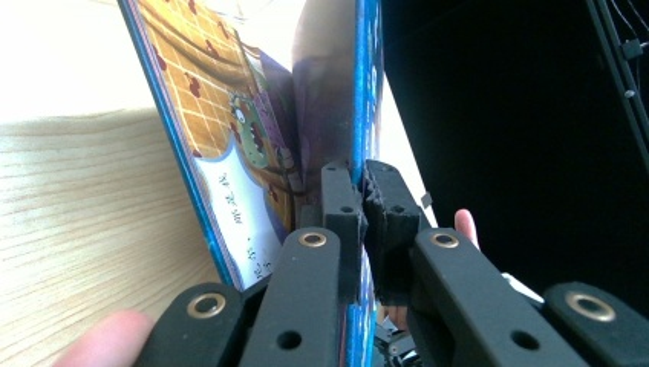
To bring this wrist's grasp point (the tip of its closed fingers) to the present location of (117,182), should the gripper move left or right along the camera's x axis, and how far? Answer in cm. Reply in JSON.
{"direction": "left", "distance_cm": 12.8}

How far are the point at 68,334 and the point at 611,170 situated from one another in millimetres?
1157

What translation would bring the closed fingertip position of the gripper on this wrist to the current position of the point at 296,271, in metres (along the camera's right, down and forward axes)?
(-0.015, 0.015, -0.048)

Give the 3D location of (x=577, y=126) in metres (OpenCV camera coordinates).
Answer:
(0.699, -0.159, 0.909)

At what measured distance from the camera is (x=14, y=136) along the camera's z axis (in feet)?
0.51

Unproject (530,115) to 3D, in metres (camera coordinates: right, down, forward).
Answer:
(0.597, -0.199, 0.958)

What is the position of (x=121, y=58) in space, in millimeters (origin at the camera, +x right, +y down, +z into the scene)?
(-129, -80, 210)

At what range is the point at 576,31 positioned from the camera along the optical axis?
0.89 m

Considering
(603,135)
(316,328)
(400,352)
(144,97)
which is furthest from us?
(603,135)

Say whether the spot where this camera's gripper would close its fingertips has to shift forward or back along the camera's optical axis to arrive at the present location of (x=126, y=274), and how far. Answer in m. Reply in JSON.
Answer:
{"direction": "forward", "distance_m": 0.068}

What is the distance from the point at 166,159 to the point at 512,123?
1.02 metres

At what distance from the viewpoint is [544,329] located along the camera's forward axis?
49mm

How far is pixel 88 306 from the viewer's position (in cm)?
16.2

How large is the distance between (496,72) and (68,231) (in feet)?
3.63

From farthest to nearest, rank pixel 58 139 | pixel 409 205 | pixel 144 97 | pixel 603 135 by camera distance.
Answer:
pixel 603 135
pixel 144 97
pixel 58 139
pixel 409 205

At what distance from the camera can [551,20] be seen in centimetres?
91.7

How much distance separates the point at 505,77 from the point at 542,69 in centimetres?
9.3

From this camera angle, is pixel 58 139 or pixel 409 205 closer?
pixel 409 205

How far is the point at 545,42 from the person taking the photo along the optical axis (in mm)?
927

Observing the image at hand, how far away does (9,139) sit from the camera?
15.5cm

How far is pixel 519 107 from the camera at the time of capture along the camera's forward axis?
0.97 meters

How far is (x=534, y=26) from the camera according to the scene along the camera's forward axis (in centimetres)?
93.6

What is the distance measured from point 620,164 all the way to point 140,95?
1.12 m

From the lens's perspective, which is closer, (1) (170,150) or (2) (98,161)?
(2) (98,161)

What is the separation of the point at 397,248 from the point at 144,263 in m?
0.16

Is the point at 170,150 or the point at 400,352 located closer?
the point at 170,150

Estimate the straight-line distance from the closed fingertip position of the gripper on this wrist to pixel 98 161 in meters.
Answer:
0.15
